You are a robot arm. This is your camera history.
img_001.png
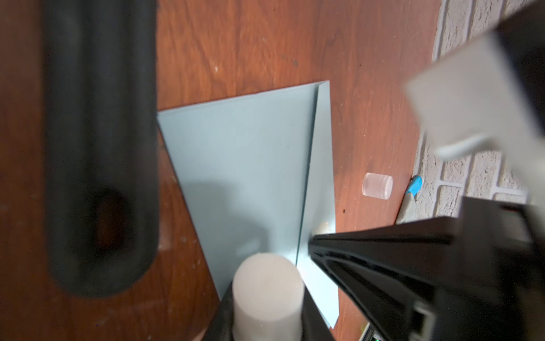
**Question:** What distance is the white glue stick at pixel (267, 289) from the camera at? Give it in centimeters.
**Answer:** 6.2 centimeters

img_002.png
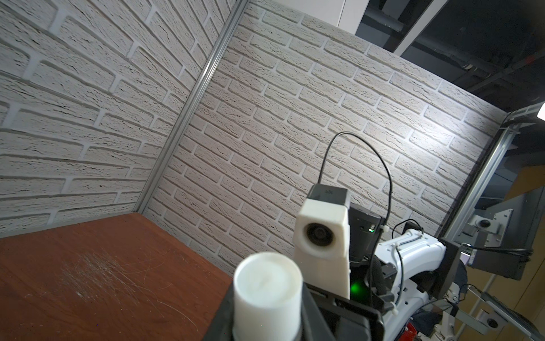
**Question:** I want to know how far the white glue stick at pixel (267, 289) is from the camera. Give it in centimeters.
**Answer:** 6.9 centimeters

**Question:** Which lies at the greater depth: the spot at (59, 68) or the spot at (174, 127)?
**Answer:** the spot at (174, 127)

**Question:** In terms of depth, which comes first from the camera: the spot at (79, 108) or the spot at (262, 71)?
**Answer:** the spot at (79, 108)

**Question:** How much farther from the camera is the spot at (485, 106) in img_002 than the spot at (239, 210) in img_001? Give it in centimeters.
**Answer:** 56.0 centimeters

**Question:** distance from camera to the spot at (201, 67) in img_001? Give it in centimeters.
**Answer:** 7.1 centimeters

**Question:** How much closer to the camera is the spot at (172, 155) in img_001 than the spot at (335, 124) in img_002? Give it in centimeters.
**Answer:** 63.5 centimeters

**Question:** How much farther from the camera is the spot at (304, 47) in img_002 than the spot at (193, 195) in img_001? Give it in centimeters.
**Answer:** 64.8 centimeters

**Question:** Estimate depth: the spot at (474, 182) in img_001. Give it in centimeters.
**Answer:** 45.2 centimeters

